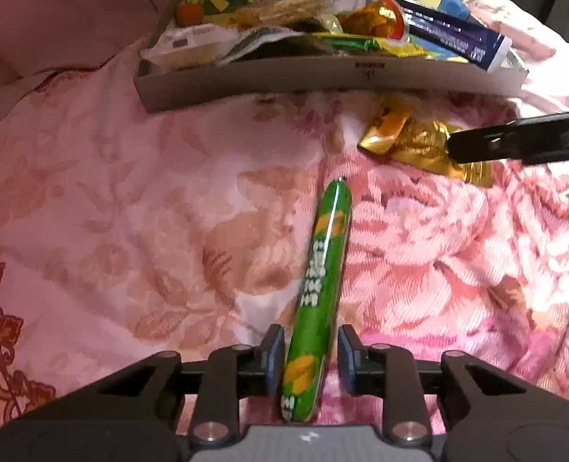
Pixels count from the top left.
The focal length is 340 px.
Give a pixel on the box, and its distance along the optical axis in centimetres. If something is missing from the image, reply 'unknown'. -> x=326, y=78, 25.0cm
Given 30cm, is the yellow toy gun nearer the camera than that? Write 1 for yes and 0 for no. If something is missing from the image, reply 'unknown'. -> unknown
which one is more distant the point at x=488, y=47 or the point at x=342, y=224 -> the point at x=488, y=47
